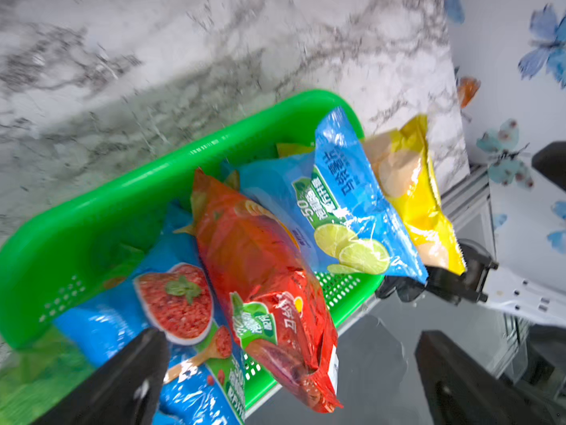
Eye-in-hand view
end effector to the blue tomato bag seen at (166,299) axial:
6 centimeters
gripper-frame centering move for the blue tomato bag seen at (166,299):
8 centimeters left / 5 centimeters down
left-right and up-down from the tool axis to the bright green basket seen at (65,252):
23 centimeters left / 8 centimeters down
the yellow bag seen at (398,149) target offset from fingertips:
10 centimeters right, then 1 centimeter up, then 17 centimeters forward
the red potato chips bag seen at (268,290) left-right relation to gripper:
left
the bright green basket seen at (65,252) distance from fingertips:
28 centimeters
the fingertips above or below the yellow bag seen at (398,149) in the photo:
below
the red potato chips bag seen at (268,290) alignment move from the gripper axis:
2 centimeters left / 5 centimeters down
